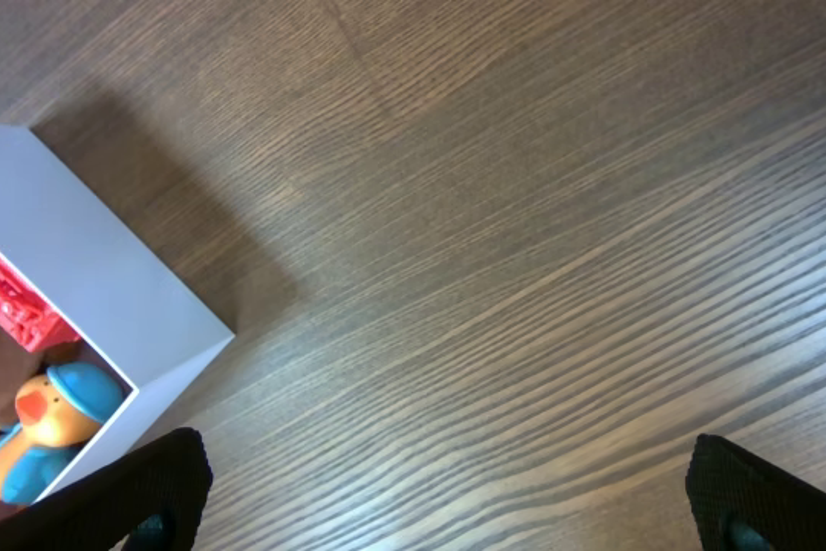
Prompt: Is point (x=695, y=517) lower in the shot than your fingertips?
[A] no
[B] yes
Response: B

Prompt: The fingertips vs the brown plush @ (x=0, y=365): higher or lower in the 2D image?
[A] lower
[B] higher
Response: A

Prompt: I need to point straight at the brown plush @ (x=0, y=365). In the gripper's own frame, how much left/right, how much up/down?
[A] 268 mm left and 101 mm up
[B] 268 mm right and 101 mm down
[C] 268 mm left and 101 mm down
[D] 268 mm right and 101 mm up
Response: C

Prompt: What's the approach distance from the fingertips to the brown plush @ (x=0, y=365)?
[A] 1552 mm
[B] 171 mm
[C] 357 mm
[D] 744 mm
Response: B

